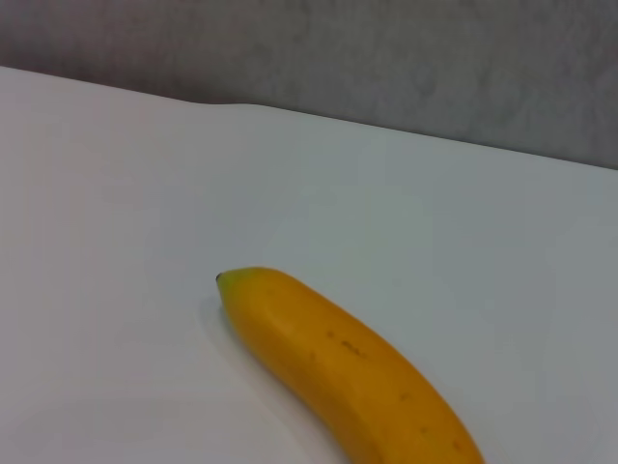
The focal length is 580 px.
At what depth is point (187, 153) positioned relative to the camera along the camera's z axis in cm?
44.9

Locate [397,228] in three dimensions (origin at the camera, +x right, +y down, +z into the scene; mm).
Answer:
(55, -3, 395)

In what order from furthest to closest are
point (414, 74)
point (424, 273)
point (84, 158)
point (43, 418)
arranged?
point (414, 74) → point (84, 158) → point (424, 273) → point (43, 418)

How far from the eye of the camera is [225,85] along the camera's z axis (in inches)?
21.36

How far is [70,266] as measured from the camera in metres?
0.318

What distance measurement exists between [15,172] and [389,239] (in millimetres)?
252

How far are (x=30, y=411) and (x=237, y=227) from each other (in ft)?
0.547

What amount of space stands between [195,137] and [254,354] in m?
0.253

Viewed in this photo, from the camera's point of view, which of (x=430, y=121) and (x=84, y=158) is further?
(x=430, y=121)

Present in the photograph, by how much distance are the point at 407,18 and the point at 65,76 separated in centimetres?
33.7

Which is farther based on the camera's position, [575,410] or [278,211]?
[278,211]

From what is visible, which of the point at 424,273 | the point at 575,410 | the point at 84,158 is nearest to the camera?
the point at 575,410

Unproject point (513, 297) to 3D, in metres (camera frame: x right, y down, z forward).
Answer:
(0.116, 0.037, 0.345)

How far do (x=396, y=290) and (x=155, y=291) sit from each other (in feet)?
0.437

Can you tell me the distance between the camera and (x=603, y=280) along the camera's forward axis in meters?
0.371

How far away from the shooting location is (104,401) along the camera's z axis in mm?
246

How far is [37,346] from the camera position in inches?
10.51

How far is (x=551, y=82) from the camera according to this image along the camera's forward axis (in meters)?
0.473

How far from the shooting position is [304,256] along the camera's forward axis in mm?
352

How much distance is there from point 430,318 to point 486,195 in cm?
16.5

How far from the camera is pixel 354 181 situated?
443mm

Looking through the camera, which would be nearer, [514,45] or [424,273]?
[424,273]

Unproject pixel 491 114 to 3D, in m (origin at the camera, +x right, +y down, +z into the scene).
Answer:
(0.150, -0.101, 0.499)
